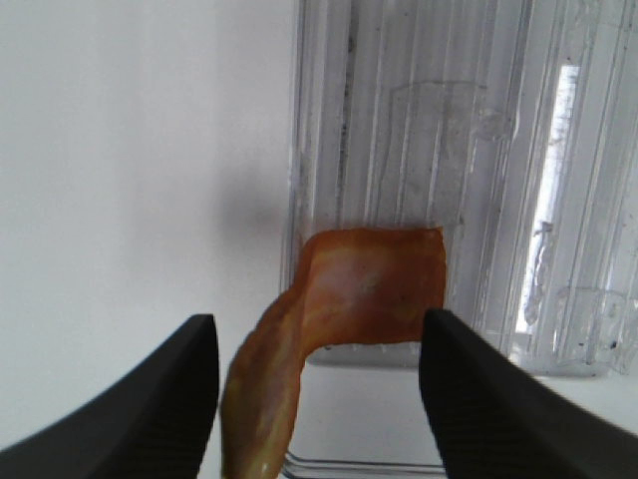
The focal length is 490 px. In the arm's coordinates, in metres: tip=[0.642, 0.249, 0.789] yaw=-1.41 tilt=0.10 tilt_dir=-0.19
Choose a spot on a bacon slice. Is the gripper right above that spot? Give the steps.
Bacon slice: pixel (364, 288)
Spot straight below the gripper: (309, 275)
Offset right in the image ≈ 0.020 m
Offset up in the image ≈ -0.008 m
Image right, in the arm's axes = (cos(yaw), sin(yaw)) = (cos(-1.41), sin(-1.41)) = (0.160, -0.987)
Image up, in the arm's axes = (-sin(yaw), cos(yaw)) = (0.987, 0.160)
Move = offset right × image right + offset up × image up = 0.020 × (0.160, -0.987) + (-0.008) × (0.987, 0.160) = (-0.005, -0.021) m
Goal = tip + move = (0.642, 0.249) + (-0.005, -0.021) = (0.637, 0.228) m
Distance to move = √((-0.005)² + (-0.021)²) = 0.022 m
Lined up (within 0.02 m)? 0.022 ≥ 0.02, so no
